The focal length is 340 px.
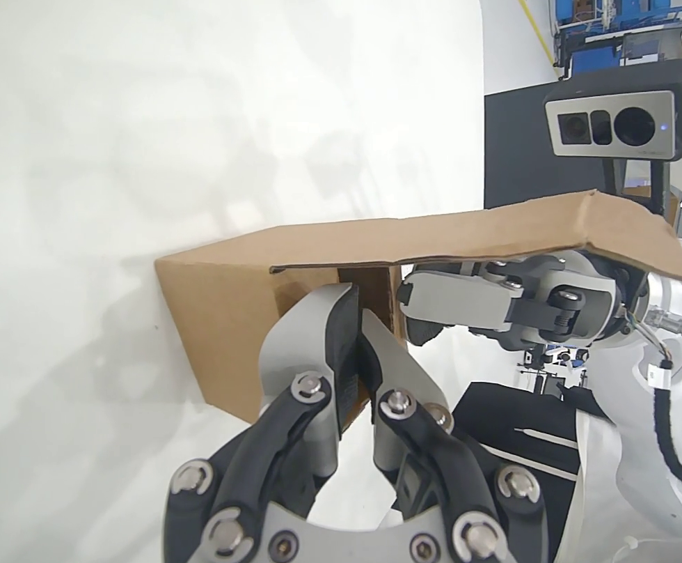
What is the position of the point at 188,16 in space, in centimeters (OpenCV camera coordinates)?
(-7.2, -12.5, 16.4)

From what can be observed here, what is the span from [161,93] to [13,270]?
0.096m

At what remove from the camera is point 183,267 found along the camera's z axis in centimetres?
14.3

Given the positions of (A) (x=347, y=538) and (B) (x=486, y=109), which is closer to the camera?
(A) (x=347, y=538)

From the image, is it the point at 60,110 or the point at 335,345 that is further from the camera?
the point at 60,110

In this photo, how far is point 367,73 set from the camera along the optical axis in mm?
276

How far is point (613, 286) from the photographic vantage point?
0.158 m

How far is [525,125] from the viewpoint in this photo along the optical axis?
0.959 metres

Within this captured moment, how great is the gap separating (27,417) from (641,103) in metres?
0.276

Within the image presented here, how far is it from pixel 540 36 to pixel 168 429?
6071 mm

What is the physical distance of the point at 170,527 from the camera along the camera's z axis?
0.059 meters

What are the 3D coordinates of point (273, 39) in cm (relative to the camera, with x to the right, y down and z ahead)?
(-3.9, -14.0, 20.3)

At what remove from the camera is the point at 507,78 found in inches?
127.65

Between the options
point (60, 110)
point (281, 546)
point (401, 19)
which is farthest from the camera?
point (401, 19)

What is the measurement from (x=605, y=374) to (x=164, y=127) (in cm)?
36.3

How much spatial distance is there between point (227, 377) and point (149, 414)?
0.043 meters

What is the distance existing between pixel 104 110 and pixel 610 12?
25.896ft

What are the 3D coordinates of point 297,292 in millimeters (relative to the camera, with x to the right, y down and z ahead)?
(-16, 4, 128)

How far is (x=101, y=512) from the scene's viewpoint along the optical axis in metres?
0.136

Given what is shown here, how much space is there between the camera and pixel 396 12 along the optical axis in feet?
0.997

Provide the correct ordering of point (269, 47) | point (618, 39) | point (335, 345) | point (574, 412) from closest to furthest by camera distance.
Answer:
1. point (335, 345)
2. point (269, 47)
3. point (574, 412)
4. point (618, 39)

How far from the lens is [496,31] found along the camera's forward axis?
9.310 ft

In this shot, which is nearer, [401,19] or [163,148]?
[163,148]
